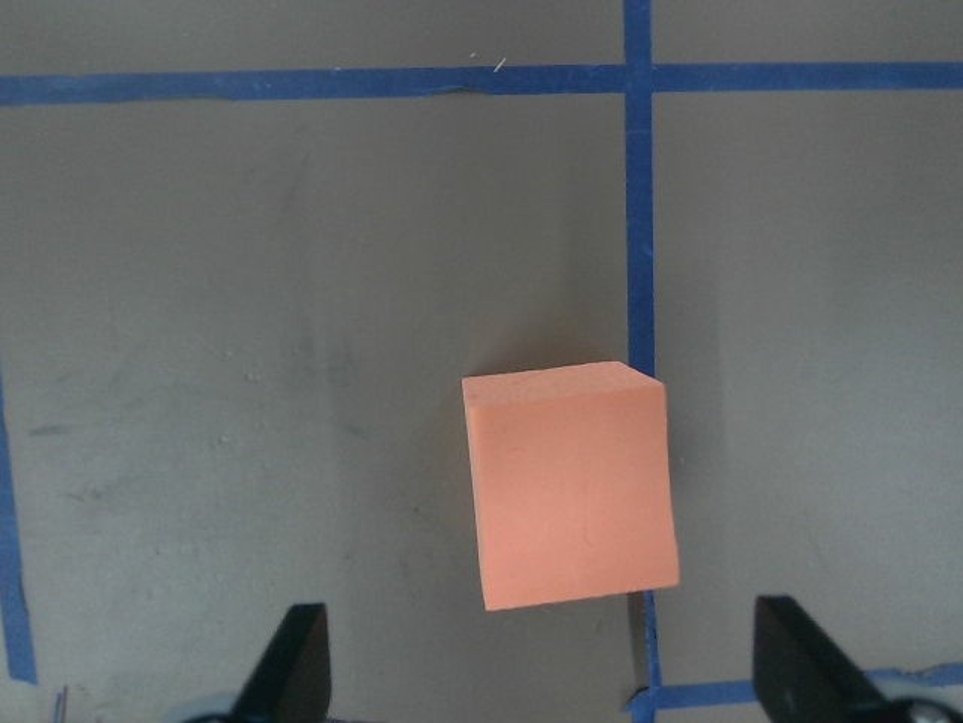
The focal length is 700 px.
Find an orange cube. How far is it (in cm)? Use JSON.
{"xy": [566, 440], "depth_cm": 20.1}
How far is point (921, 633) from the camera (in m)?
0.280
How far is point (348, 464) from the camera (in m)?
0.258
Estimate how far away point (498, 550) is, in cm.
20.4
